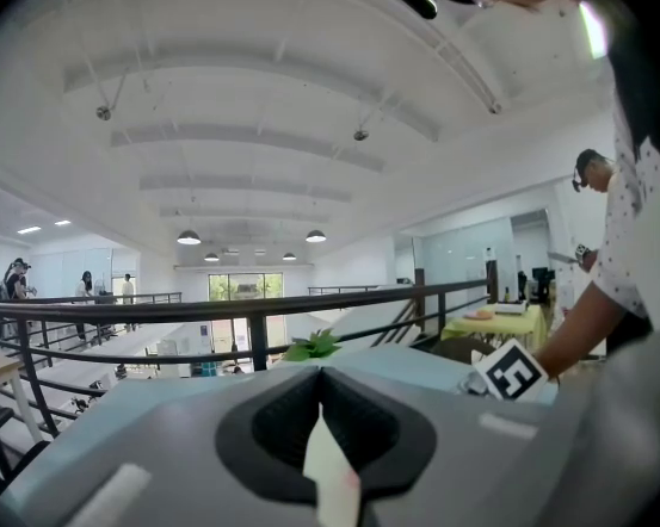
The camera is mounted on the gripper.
Input: which is nearer, the spot at (214, 131) or the spot at (172, 225)
Output: It's the spot at (214, 131).
Input: which is nearer, the spot at (247, 175) or the spot at (463, 200)
Output: It's the spot at (463, 200).
Input: which is nearer, the spot at (228, 223) or the spot at (205, 136)
Output: It's the spot at (205, 136).
Input: please estimate depth for the spot at (362, 260)
Report lengths in meters. A rough figure will do.
Output: It's about 5.2 meters away.
